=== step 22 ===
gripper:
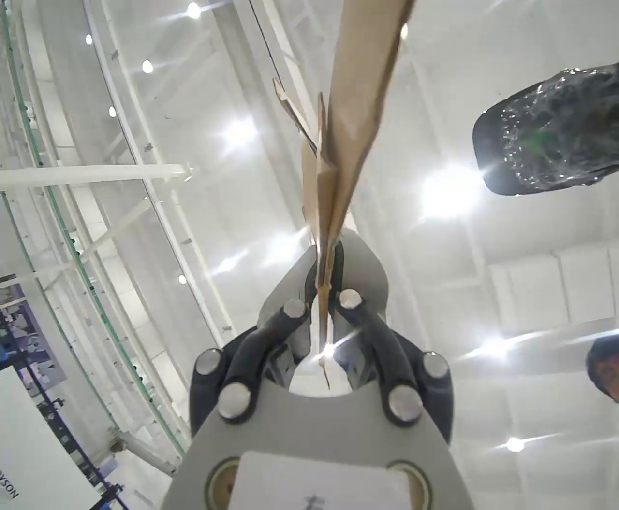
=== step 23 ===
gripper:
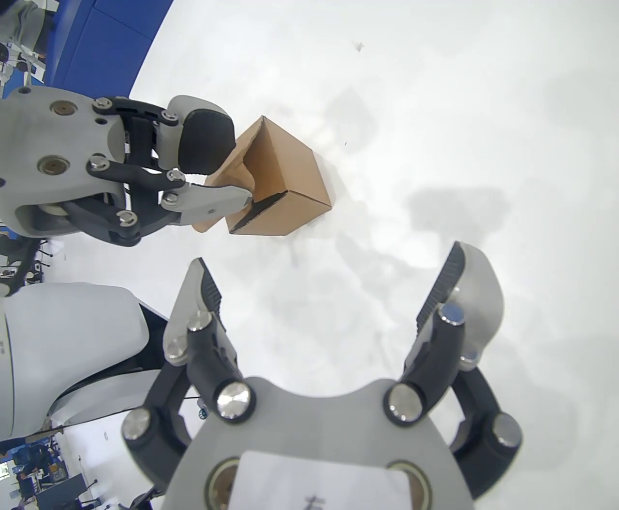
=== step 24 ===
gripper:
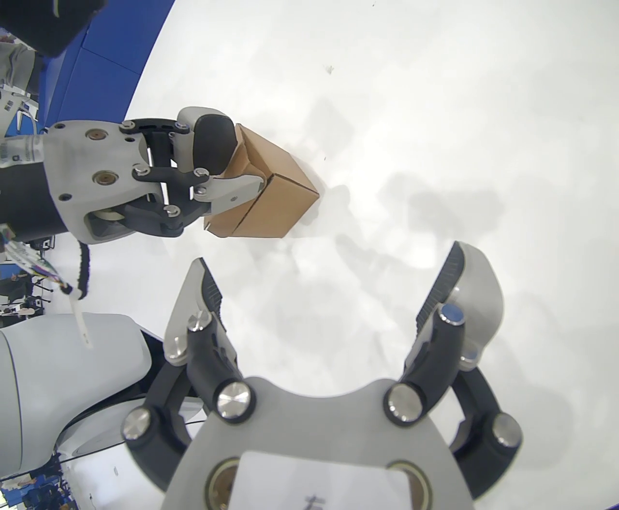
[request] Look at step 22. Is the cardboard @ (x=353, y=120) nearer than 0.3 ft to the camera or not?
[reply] yes
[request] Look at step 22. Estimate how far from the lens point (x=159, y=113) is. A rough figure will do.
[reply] 12 ft
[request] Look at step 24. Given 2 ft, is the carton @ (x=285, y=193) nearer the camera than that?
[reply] yes
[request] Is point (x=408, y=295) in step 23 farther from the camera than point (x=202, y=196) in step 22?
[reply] no
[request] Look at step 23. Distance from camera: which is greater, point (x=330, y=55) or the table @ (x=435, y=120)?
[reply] point (x=330, y=55)
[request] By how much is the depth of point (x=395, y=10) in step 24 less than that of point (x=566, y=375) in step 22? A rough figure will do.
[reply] 9 ft
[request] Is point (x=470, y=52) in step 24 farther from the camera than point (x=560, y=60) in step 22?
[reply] no
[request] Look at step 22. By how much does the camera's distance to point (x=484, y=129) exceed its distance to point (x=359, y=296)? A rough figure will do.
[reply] 1 ft
